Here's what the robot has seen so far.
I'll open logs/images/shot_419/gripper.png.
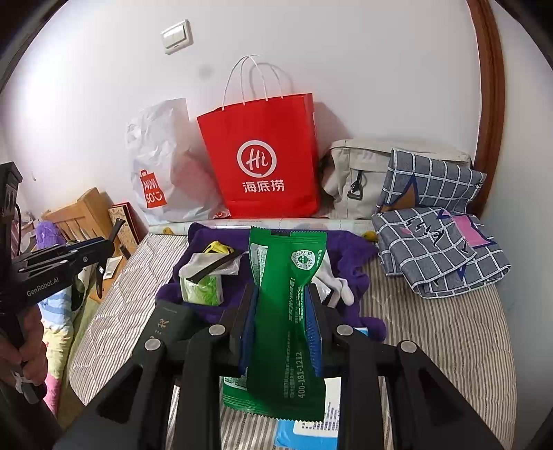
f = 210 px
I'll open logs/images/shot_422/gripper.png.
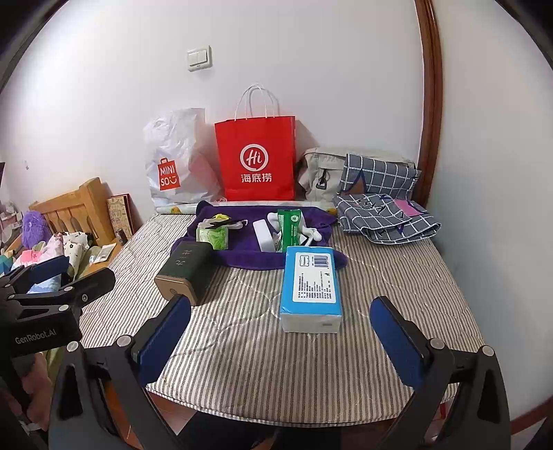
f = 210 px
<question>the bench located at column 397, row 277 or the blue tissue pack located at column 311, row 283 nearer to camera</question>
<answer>the blue tissue pack</answer>
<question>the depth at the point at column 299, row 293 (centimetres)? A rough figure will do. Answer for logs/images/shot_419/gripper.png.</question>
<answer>12 centimetres</answer>
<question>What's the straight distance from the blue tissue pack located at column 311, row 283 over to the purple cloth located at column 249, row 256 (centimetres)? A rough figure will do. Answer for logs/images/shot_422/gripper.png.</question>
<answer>16 centimetres</answer>
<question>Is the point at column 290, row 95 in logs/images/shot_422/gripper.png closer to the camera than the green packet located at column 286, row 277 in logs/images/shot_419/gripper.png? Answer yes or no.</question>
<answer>no</answer>
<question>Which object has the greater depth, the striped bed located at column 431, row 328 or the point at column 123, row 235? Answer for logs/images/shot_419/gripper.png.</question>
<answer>the point at column 123, row 235</answer>
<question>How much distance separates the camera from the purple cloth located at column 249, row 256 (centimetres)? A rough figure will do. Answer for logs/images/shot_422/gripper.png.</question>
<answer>43 centimetres</answer>
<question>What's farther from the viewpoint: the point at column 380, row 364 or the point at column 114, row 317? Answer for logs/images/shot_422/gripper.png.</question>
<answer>the point at column 114, row 317</answer>
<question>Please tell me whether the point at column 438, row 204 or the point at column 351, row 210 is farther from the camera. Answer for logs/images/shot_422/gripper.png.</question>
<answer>the point at column 438, row 204</answer>
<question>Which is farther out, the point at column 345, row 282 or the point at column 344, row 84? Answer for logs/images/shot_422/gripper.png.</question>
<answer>the point at column 344, row 84</answer>
